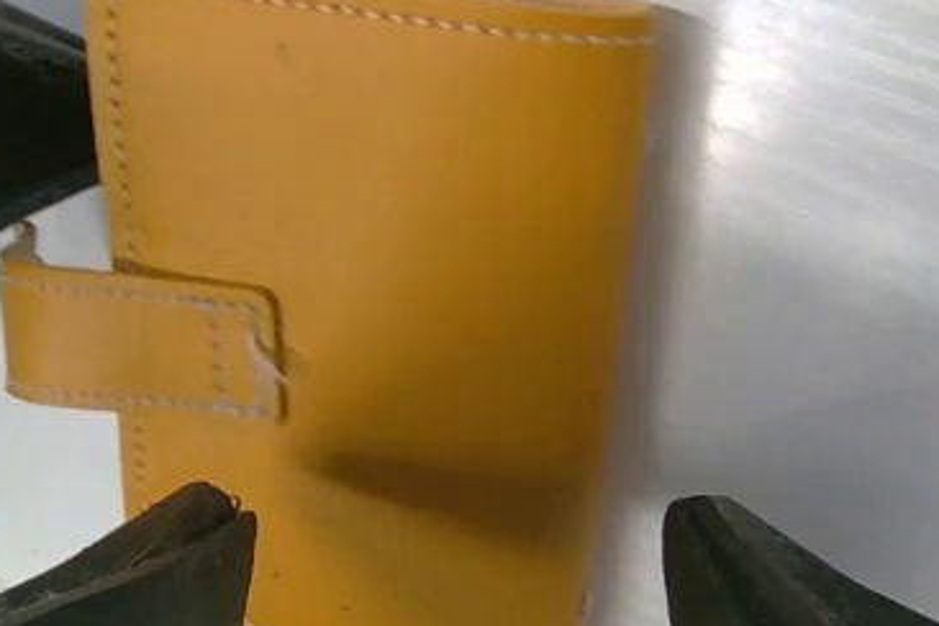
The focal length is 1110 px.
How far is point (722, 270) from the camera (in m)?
0.147
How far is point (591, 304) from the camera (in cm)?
14.2
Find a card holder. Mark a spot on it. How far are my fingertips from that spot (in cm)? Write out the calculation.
Where the fingertips would meet: at (452, 516), depth: about 14.9 cm
Card holder: at (347, 321), depth: about 15.0 cm
Ahead = object depth - fingertip depth = 15.0 - 14.9 = 0.1 cm
Right of the fingertips: about -1.4 cm
Down from the fingertips: about -2.6 cm
Total distance = sqrt(ahead^2 + right^2 + down^2) = sqrt(0.1^2 + (-1.4)^2 + (-2.6)^2) = 3.0 cm
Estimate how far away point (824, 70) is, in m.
0.131
